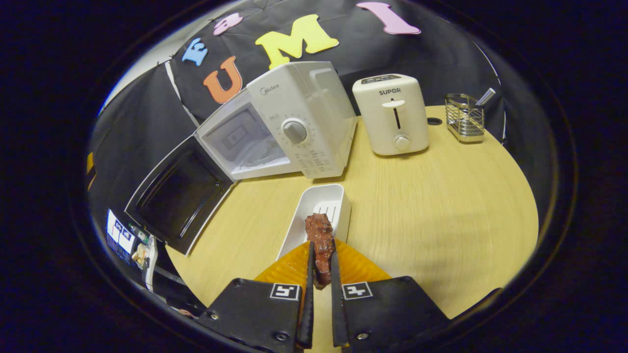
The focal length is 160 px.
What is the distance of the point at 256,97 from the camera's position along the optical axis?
0.201m

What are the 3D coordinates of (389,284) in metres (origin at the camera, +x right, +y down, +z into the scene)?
(0.039, 0.063, 0.060)

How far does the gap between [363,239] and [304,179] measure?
209 mm

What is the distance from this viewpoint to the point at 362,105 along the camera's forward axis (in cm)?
24.0

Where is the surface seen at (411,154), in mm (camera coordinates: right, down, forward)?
(200, -64, 286)

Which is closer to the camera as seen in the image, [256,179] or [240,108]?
[240,108]

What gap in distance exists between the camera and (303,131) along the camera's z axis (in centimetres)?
22.9

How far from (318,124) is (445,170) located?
24.6 centimetres

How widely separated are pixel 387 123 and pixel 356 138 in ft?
0.531

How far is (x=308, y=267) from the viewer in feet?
0.311

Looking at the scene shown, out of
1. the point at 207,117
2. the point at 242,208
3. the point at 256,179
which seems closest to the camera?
the point at 242,208

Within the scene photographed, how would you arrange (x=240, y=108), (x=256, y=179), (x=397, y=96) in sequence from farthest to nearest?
(x=256, y=179) → (x=240, y=108) → (x=397, y=96)

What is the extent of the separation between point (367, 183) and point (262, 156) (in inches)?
11.87

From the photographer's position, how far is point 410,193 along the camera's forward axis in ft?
0.724

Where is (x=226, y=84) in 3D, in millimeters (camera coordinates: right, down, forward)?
(-538, -648, 637)

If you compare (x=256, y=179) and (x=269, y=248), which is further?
(x=256, y=179)

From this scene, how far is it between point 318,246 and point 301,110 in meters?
0.199

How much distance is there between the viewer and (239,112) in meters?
0.276

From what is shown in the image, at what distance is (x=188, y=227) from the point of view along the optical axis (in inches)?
12.60

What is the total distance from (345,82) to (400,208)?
612mm

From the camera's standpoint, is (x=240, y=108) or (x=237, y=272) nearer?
(x=237, y=272)

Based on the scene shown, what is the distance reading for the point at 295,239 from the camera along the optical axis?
199 mm

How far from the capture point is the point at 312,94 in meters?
0.209
